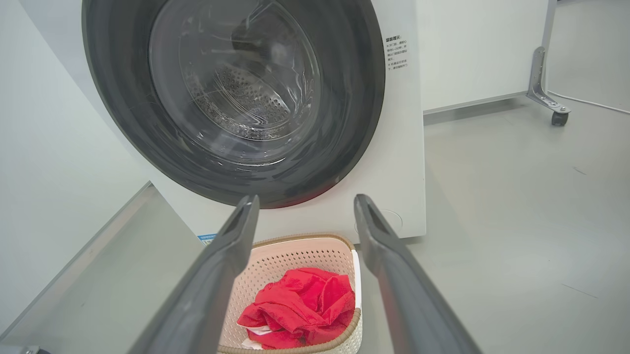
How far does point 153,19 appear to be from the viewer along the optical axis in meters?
0.364

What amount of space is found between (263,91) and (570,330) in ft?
2.298

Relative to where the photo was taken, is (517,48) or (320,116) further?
(517,48)

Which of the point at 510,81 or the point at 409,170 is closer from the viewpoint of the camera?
the point at 409,170

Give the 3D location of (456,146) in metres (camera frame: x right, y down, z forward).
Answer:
(0.551, -0.190, 0.932)

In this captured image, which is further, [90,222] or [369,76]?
[90,222]

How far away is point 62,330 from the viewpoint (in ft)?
2.477

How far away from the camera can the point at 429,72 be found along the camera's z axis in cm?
92.2

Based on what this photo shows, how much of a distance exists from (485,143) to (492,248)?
0.515 metres

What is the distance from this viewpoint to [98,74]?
1.296 feet

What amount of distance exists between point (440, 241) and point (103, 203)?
4.585ft

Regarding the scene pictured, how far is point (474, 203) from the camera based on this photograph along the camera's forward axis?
68.9 centimetres

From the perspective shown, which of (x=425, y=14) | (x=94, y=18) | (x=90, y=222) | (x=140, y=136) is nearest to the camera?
(x=94, y=18)

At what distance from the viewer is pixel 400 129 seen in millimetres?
453

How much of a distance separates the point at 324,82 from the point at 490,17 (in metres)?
0.835

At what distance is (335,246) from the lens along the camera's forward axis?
0.530 metres

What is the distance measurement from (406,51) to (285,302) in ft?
1.582

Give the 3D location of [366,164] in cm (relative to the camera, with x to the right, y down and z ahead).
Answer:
(10.6, -6.4, 49.8)

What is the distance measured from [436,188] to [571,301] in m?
0.431

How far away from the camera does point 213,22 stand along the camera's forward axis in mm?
384

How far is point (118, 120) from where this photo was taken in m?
0.446

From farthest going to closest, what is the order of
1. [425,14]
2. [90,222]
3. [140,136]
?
[90,222]
[425,14]
[140,136]

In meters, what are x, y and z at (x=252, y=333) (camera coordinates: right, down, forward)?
(-0.124, 0.272, 0.470)
